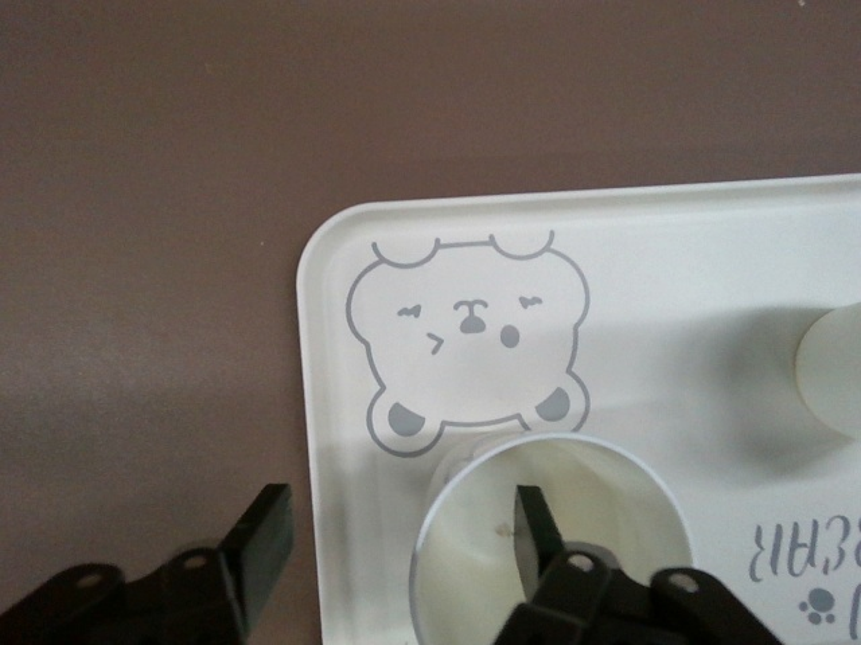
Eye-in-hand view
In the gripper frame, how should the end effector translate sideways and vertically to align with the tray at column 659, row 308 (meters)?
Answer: 0.108 m right and 0.065 m up
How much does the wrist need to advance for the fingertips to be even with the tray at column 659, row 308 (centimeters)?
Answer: 6.7 cm
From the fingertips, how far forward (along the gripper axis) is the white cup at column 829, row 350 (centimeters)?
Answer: 5.2 cm
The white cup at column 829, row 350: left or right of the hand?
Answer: Right
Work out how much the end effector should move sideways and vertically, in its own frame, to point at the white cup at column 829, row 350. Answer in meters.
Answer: 0.172 m right and 0.049 m up
